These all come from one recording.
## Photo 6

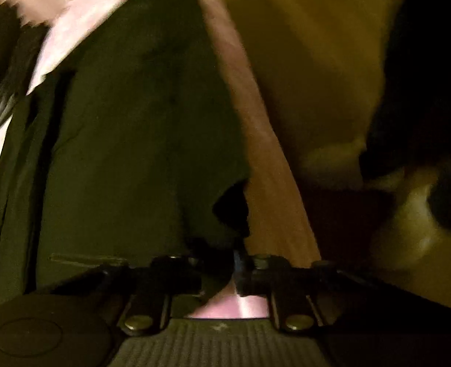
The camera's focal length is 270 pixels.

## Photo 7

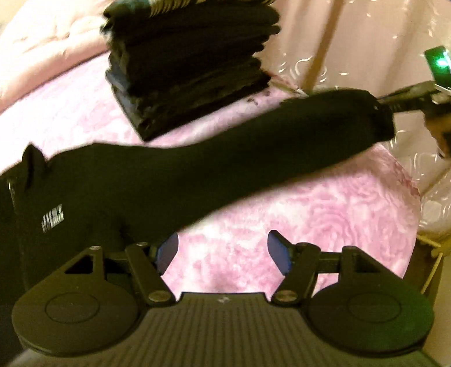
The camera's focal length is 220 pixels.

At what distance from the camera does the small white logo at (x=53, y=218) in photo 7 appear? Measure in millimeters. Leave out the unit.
275
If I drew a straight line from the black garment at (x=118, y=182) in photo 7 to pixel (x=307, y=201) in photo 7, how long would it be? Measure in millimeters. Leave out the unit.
305
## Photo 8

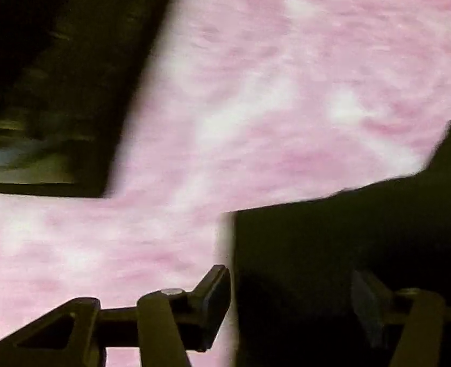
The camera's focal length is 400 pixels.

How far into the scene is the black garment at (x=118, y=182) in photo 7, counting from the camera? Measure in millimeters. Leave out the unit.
314
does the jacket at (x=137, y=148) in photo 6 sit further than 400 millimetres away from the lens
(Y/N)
N.
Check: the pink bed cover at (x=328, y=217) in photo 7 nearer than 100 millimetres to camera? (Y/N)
N.
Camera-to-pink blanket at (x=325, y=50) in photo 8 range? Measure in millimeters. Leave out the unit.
251
